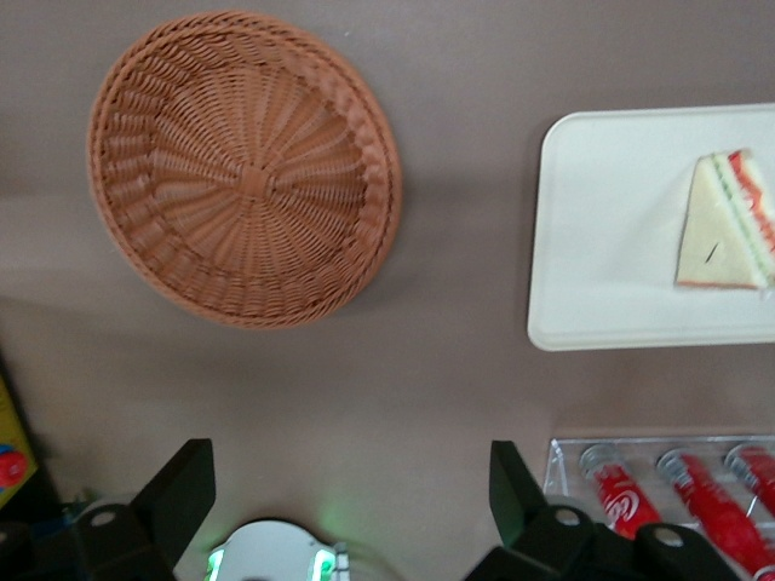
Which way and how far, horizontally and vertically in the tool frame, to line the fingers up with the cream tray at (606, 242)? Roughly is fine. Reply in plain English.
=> Move 0.25 m right and 0.05 m up.
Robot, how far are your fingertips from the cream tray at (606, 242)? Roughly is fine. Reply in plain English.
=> 0.44 m away.
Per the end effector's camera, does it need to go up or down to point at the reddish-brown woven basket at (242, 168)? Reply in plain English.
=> Up.
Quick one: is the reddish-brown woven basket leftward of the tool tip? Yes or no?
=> Yes.
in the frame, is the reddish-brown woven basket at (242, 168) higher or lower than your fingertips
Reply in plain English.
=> The reddish-brown woven basket at (242, 168) is higher in the frame.
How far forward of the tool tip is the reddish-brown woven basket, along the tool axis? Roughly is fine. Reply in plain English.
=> Approximately 0.33 m.
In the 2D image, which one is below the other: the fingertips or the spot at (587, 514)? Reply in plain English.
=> In the 2D image, the spot at (587, 514) is below the fingertips.
